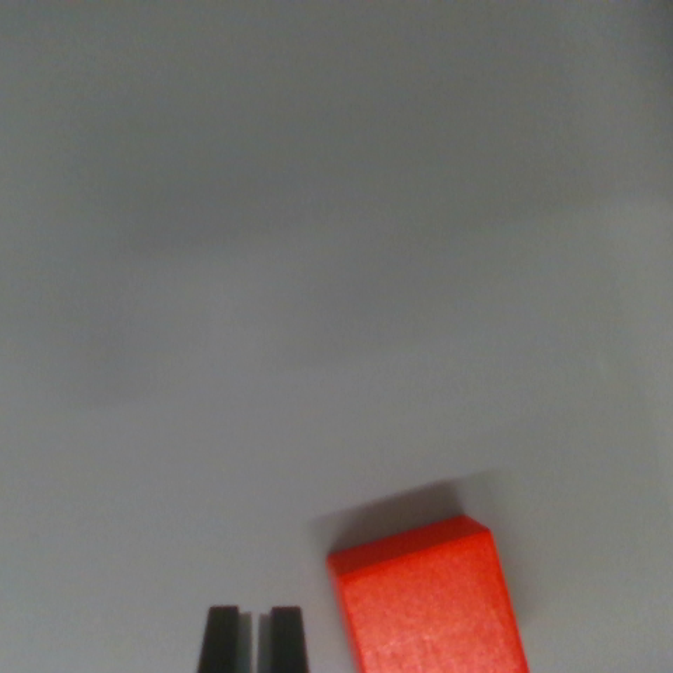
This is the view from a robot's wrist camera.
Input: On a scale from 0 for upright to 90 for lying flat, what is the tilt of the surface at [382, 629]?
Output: 86 degrees
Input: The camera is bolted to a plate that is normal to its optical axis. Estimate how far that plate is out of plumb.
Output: 78 degrees
